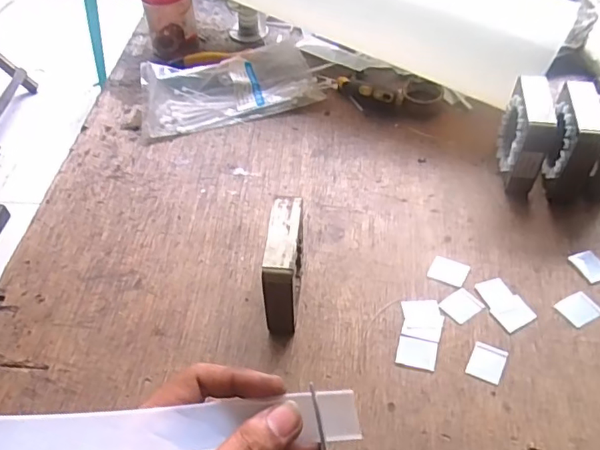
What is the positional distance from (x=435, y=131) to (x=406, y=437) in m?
0.310

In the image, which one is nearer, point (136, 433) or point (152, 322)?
point (136, 433)

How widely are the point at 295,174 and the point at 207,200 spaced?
8.7cm

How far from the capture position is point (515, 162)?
0.453 metres

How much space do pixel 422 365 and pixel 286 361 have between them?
9.4 centimetres

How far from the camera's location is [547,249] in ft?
1.434

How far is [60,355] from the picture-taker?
1.250 feet

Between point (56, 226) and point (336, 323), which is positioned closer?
point (336, 323)

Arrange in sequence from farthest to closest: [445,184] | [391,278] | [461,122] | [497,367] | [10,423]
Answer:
1. [461,122]
2. [445,184]
3. [391,278]
4. [497,367]
5. [10,423]

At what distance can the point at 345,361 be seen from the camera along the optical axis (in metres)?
0.376

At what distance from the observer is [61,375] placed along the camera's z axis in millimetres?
370

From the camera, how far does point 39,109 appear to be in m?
1.655

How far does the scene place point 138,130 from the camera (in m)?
0.549

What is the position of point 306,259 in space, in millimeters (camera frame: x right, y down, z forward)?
(5, 28, 434)

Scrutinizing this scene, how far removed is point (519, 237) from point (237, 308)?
23.8 cm

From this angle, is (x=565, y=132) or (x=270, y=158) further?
(x=270, y=158)

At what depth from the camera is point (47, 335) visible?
392 mm

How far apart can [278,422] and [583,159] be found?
320 millimetres

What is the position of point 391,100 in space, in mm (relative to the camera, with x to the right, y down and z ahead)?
(93, -128, 545)

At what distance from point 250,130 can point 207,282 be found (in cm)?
19.2

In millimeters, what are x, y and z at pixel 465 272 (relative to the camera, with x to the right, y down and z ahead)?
(129, 37, 422)

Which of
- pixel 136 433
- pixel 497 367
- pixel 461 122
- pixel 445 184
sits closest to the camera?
pixel 136 433

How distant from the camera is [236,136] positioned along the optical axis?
0.539 metres
